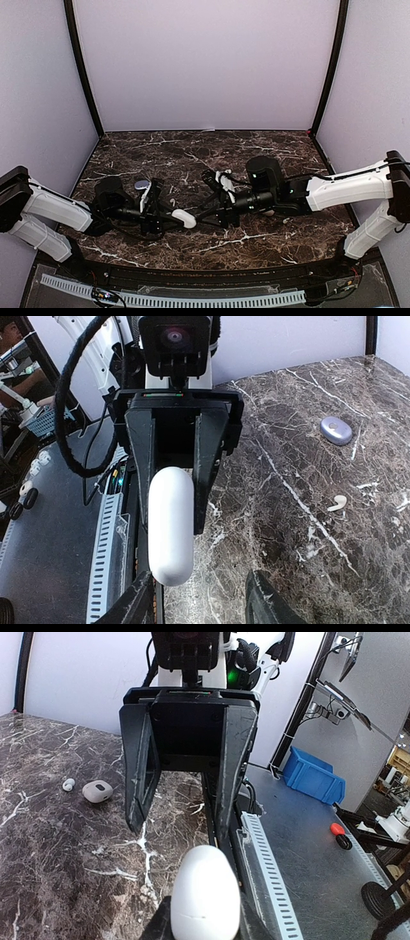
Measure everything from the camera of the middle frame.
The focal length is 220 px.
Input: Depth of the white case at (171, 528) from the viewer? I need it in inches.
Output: 4.1 inches
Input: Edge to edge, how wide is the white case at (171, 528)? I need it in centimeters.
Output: 2.3 centimeters
